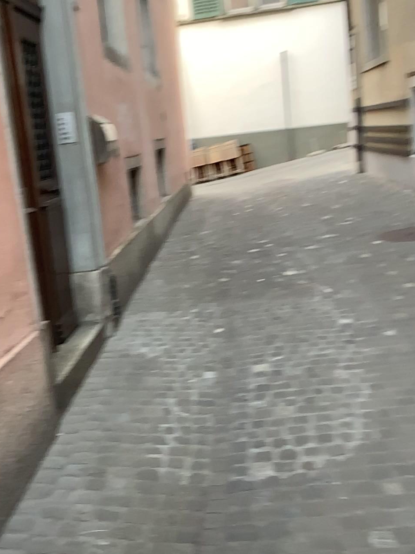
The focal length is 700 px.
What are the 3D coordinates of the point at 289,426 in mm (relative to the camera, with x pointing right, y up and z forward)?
(382, -692, 3264)

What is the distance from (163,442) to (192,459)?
8.0 inches

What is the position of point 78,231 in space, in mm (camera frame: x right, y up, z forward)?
(-814, 287, 4397)

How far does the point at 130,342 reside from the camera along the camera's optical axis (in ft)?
14.8

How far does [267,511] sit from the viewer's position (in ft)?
8.64

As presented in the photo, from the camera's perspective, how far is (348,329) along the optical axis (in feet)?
14.7

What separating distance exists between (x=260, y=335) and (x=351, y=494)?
1.94m

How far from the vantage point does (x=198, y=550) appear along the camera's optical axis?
8.04ft

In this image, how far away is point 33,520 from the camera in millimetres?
2599

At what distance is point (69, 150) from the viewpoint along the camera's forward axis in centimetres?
424

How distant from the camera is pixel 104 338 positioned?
4511mm

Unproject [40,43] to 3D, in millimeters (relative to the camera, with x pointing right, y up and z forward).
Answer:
(-980, 1365, 4011)

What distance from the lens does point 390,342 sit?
4.14 meters

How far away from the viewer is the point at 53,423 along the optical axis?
3296mm
